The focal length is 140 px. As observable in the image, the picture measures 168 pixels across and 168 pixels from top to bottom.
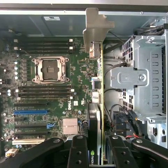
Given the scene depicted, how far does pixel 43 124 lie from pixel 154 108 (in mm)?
292

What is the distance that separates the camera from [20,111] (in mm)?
387

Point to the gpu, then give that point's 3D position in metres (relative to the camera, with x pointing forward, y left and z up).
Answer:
[95,122], at (0.126, -0.010, -0.035)

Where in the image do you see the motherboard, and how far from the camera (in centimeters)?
(78, 70), 39.0 centimeters

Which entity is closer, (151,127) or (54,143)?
(54,143)

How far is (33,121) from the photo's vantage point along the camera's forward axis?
1.276ft

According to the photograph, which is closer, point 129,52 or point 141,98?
point 141,98

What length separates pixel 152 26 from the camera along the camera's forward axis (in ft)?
0.988

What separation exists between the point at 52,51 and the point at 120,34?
0.634 feet

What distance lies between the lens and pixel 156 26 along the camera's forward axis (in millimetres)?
293

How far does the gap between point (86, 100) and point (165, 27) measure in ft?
0.828

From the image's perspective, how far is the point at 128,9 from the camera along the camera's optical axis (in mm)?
243

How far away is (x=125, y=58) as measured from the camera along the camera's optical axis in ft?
1.211

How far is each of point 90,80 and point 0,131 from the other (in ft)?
0.951

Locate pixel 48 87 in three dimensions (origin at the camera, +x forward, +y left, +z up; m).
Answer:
(0.386, 0.099, -0.010)

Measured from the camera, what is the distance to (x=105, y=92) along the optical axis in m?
0.399

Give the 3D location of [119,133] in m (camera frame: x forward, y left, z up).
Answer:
(0.318, -0.082, -0.115)

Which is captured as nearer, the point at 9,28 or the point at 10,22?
the point at 10,22

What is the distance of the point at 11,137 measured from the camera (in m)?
0.387
